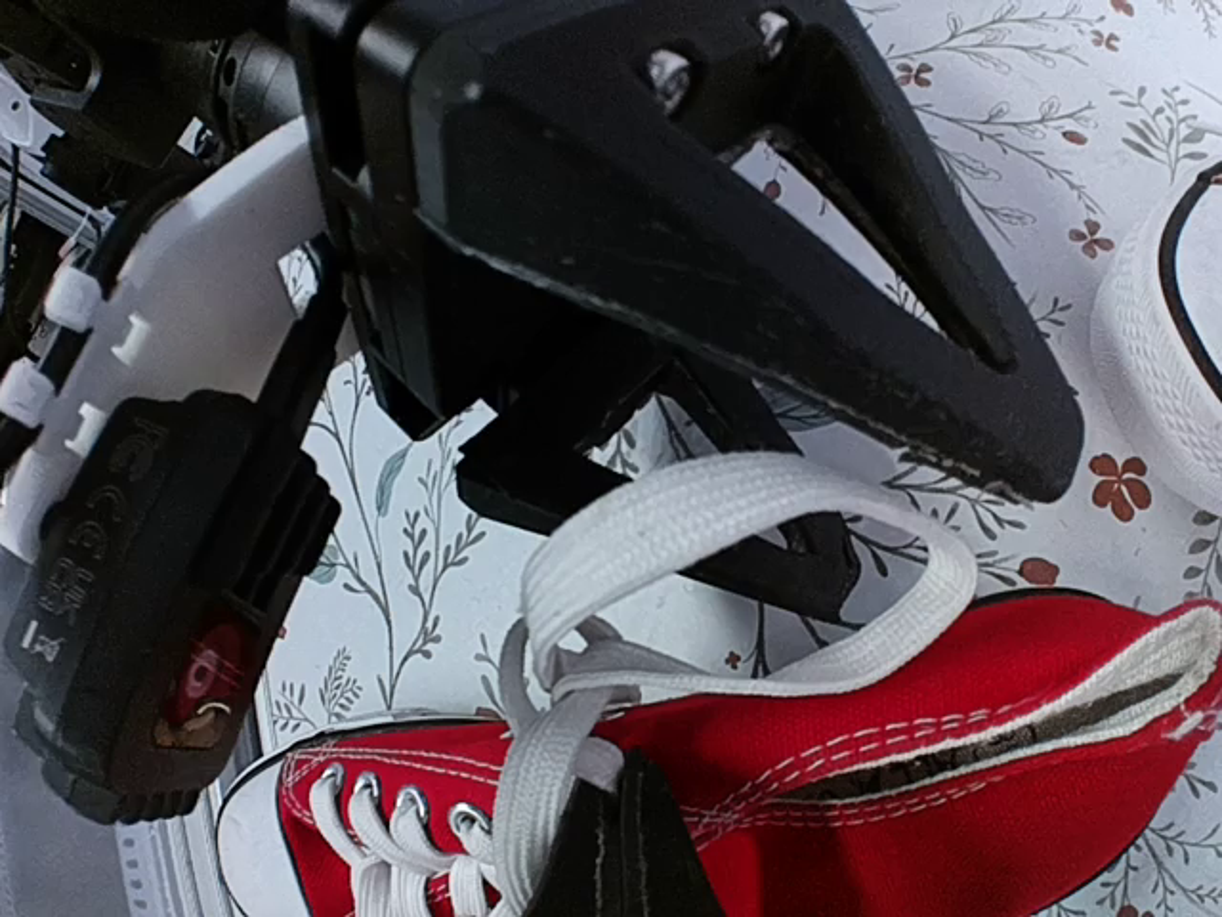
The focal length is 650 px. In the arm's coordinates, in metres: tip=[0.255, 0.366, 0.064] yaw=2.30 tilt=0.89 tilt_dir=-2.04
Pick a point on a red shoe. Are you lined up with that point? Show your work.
Red shoe: pixel (821, 807)
Going straight down, the gripper lands at: (622, 787)
Gap right in the picture ≈ 0.028 m
Gap up in the picture ≈ -0.008 m
Picture right, in the arm's axes = (cos(yaw), sin(yaw)) = (cos(2.30), sin(2.30)) = (-0.666, 0.746)
Picture up, in the arm's axes = (-sin(yaw), cos(yaw)) = (-0.746, -0.666)
Move = gap right × picture right + gap up × picture up = 0.028 × (-0.666, 0.746) + (-0.008) × (-0.746, -0.666) = (-0.013, 0.026) m
New position = tip + move = (0.255, 0.366) + (-0.013, 0.026) = (0.242, 0.392) m
Distance to move = √((-0.013)² + 0.026²) = 0.029 m
Lined up (within 0.02 m)? 0.029 ≥ 0.02, so no
